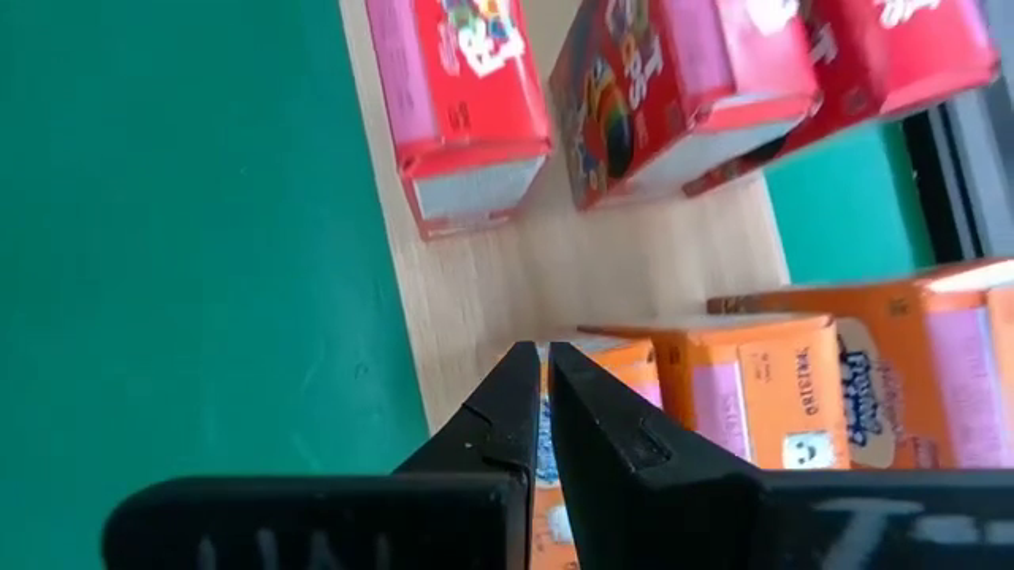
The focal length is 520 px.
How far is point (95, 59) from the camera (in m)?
0.286
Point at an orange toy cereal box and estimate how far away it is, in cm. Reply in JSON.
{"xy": [625, 357], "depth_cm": 13.0}
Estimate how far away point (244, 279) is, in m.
0.284
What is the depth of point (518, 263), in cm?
25.3
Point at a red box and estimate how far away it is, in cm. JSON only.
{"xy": [460, 76], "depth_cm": 13.0}
